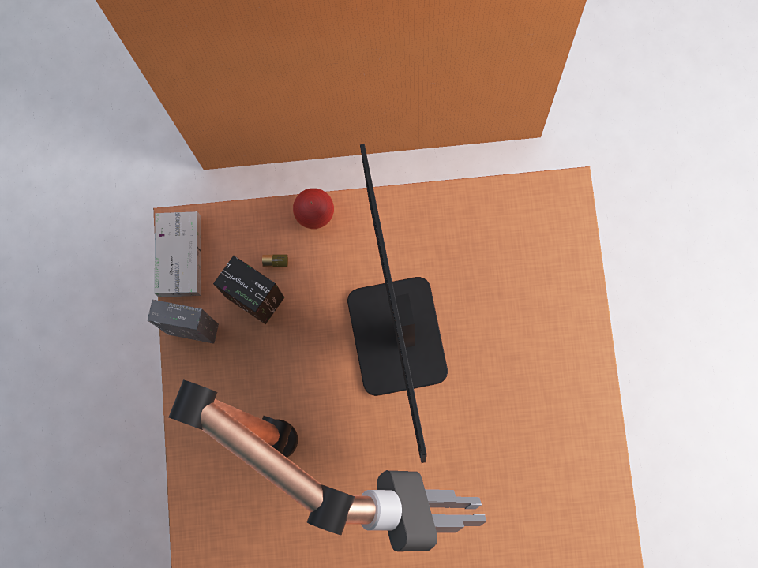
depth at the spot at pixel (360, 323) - 7.2 ft
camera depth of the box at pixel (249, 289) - 6.8 ft
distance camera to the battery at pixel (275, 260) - 7.3 ft
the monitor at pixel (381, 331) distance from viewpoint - 7.2 ft
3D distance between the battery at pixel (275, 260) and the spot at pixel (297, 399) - 0.9 ft
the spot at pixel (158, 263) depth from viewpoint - 7.2 ft
